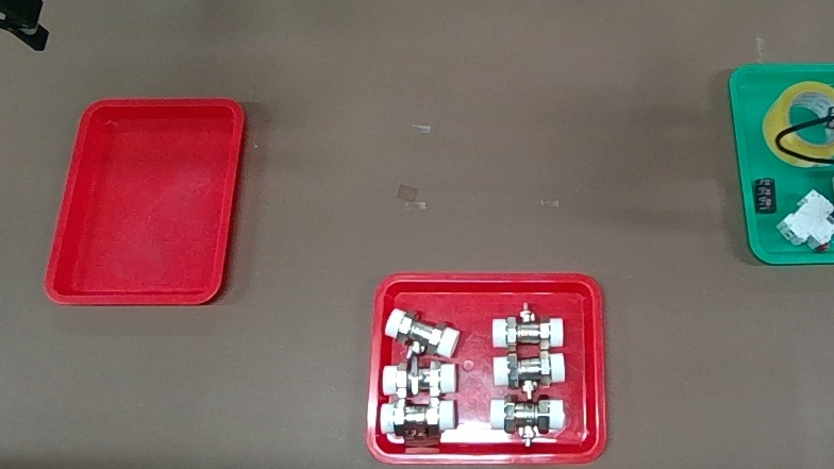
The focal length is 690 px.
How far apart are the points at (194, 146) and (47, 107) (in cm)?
27.1
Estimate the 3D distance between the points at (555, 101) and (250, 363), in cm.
62.7
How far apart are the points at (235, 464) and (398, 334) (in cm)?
29.0
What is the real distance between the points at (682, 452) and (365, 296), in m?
0.514
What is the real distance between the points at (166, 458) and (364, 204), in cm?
45.4
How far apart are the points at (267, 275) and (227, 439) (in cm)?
23.8
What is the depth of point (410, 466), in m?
0.968
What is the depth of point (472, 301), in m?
1.051
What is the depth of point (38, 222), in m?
1.086
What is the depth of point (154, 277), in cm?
106.5
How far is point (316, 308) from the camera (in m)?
1.049
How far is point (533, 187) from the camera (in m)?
1.111
